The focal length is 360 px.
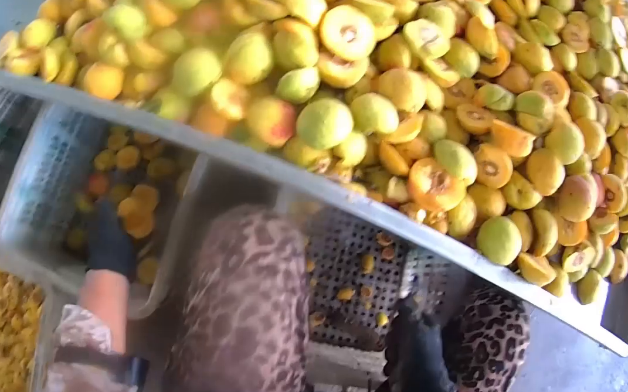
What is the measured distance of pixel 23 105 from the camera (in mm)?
648

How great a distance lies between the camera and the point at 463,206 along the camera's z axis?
414 mm

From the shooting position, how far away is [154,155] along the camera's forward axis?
792mm

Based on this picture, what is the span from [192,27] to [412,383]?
1.736 ft

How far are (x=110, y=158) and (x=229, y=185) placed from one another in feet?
1.05

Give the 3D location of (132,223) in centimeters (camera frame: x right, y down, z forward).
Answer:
(-27.2, 3.8, 49.3)

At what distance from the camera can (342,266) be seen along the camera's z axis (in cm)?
82.0

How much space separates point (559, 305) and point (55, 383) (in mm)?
642

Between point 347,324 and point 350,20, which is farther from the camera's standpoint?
point 347,324

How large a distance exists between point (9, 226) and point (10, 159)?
15.32 inches

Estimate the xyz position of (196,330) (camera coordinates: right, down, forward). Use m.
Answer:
(-0.127, 0.148, 0.362)

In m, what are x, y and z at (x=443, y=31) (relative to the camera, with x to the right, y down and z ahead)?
(0.184, -0.221, 0.431)

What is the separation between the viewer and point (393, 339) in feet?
1.50

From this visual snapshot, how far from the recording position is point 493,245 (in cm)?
39.7

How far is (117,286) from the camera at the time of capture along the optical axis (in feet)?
1.29

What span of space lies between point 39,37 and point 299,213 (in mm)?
633

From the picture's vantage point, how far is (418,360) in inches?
16.11

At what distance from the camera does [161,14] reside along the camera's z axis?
38.3cm

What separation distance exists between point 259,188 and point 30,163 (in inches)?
17.83
